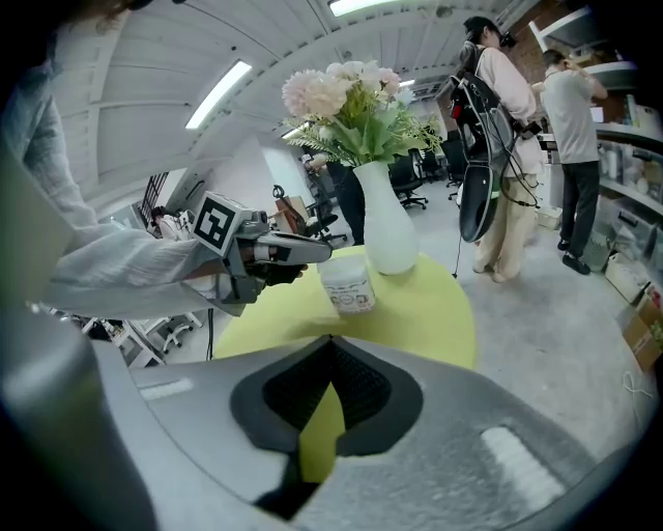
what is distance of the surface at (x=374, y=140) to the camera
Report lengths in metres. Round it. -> around 0.17 m
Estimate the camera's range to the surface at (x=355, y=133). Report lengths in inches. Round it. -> around 6 in
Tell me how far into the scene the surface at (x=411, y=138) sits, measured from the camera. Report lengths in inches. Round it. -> around 7 in
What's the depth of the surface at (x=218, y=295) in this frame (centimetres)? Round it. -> around 21 cm
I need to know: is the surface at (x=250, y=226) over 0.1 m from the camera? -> yes
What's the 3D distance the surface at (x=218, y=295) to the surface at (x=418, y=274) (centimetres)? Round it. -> around 34 cm
